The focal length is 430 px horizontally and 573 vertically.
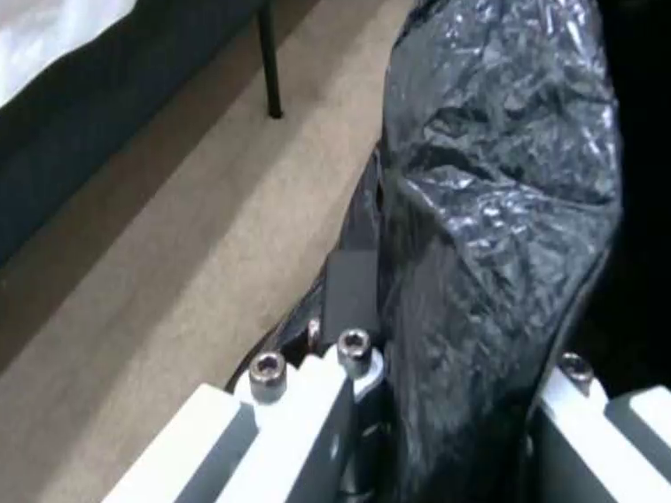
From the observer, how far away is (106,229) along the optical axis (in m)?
0.700

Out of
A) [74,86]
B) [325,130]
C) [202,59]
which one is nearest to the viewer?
[74,86]

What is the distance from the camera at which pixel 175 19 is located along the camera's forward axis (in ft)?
1.691

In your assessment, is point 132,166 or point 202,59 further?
point 132,166

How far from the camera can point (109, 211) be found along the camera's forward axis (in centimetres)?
72.1

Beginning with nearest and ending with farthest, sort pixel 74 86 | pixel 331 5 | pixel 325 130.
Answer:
pixel 74 86 < pixel 325 130 < pixel 331 5

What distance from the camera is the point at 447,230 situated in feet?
0.283

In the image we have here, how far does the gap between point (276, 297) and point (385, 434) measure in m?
0.537

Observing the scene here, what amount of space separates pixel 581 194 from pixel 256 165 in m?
0.728

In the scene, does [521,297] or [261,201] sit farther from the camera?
[261,201]

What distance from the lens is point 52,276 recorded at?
653 mm

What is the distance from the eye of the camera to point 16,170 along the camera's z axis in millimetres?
395

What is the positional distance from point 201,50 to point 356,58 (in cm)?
45.1

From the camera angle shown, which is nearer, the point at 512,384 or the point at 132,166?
the point at 512,384

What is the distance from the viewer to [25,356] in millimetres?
584

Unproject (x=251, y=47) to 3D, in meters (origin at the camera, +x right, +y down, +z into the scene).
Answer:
(-0.191, -0.349, 0.982)

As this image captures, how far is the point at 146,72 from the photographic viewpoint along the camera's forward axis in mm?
499

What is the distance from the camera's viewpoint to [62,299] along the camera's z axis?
0.632 meters

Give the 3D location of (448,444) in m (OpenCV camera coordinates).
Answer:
(0.021, 0.027, 0.082)

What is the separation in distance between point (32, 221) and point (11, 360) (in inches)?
9.49

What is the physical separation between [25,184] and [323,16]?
79.3 centimetres

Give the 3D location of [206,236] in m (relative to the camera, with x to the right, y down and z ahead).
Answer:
(-0.204, -0.018, 0.691)
